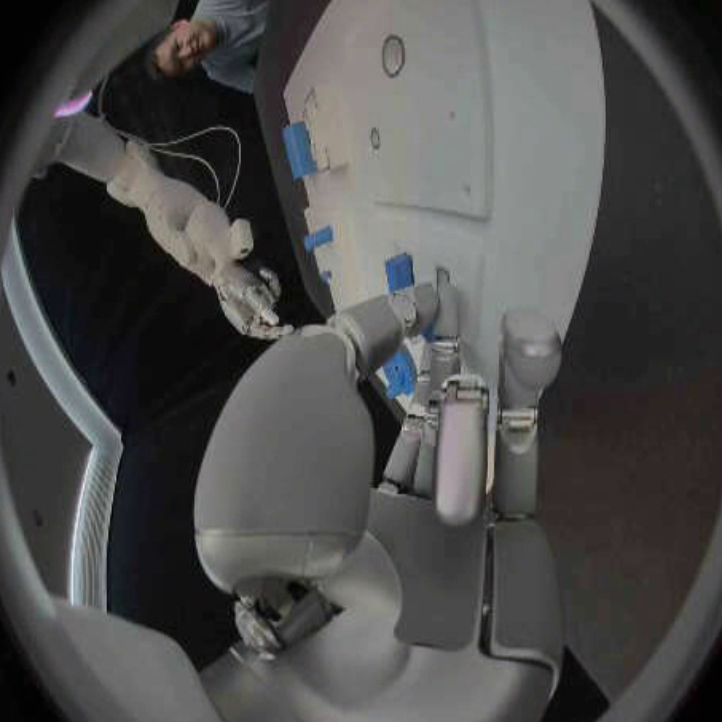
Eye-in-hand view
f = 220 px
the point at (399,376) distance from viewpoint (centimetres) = 23.7
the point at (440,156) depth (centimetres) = 9.5
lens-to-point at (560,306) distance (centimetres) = 7.8
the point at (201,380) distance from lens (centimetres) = 89.2
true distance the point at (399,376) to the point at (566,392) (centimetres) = 16.6
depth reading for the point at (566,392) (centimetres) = 9.0
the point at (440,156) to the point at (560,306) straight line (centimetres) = 8.9
